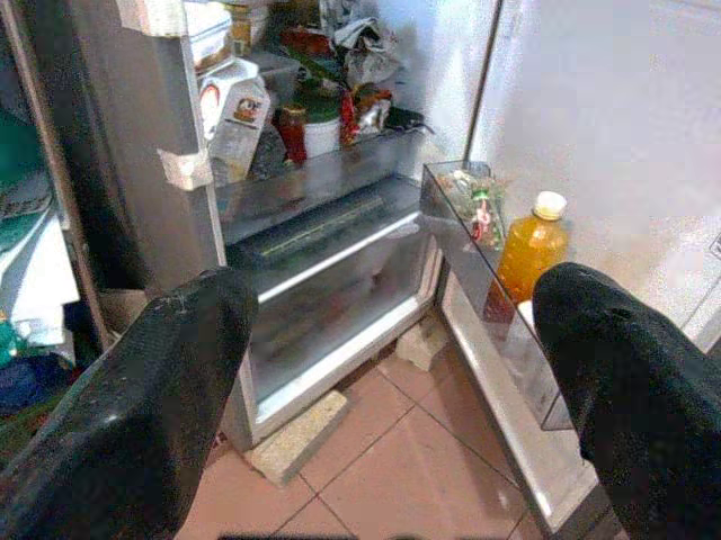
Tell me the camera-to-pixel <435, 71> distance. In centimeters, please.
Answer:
81.5
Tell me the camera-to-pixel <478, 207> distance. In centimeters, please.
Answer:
73.1
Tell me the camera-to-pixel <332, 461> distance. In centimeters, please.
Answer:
86.5
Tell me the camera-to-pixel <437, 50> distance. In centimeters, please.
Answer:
79.7
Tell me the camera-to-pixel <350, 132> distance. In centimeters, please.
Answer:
79.2
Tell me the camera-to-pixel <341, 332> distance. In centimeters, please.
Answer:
90.4
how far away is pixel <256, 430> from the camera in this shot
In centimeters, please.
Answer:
78.7
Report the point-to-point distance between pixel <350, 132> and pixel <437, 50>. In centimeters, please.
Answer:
21.1
